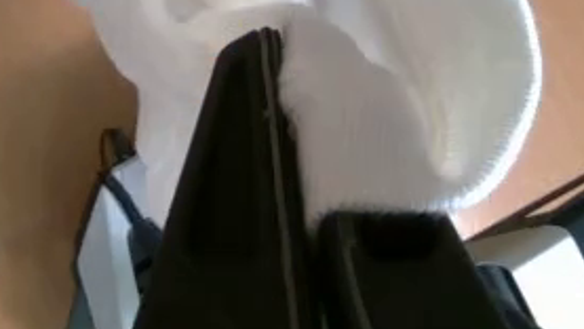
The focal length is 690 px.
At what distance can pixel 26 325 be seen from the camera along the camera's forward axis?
1294 mm

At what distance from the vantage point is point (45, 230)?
4.176 ft

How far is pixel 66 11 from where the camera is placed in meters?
1.212

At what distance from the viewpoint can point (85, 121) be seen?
49.52 inches

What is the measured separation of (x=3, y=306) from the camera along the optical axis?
1275mm

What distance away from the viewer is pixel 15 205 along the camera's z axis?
4.102 ft

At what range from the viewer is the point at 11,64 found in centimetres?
120.3

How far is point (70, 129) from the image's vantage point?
1.254m
